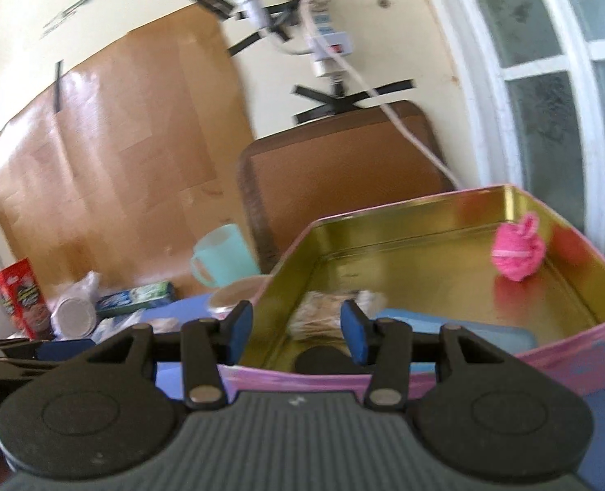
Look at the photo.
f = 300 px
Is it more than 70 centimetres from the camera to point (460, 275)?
no
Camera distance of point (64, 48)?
40.7 centimetres
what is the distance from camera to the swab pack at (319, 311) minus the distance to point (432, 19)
-13.0 centimetres
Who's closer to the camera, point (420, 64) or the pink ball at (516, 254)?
the pink ball at (516, 254)
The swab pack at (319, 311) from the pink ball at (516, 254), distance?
21.4 centimetres
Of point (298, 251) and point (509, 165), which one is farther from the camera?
point (509, 165)
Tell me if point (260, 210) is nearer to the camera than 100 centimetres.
yes
